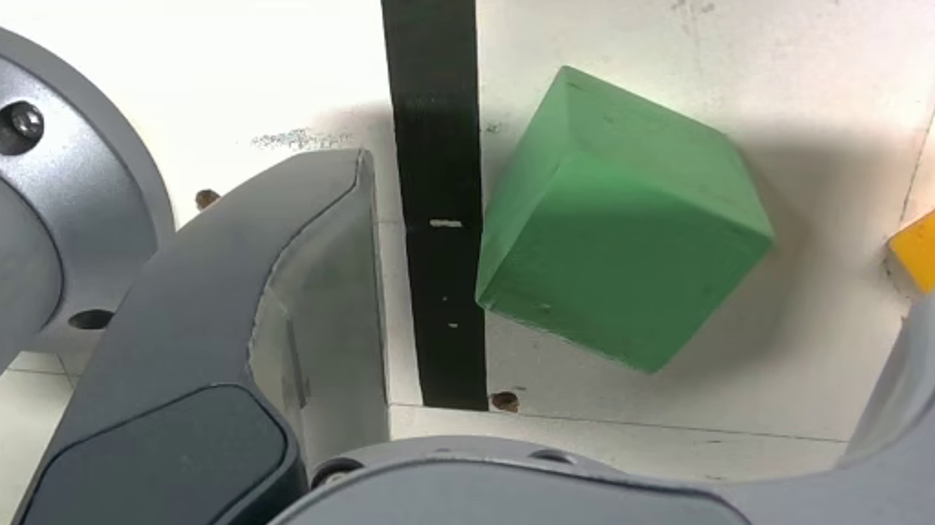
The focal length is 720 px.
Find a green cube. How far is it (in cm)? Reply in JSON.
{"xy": [628, 222], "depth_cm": 12.4}
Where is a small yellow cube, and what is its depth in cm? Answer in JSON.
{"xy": [924, 247], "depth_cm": 15.3}
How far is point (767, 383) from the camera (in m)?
0.19
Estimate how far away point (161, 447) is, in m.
0.07
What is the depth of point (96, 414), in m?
0.07
